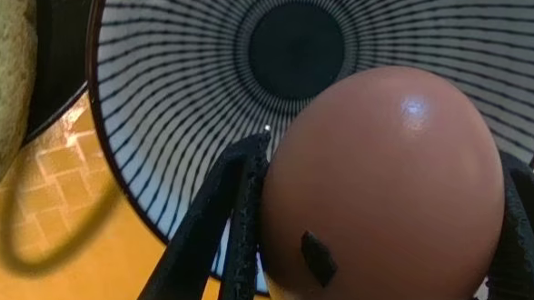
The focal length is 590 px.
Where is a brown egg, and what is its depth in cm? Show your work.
Location: (383, 180)
Edges: (262, 213), (502, 213)
Apparent size = 502 - 262 = 240 px
Physical size: about 4.1 cm
Depth = focal length * physical size / apparent size = 590 * 4.1 / 240 = 10.1 cm
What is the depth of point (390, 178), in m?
0.092
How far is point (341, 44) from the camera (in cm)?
18.2
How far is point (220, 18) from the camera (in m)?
0.156
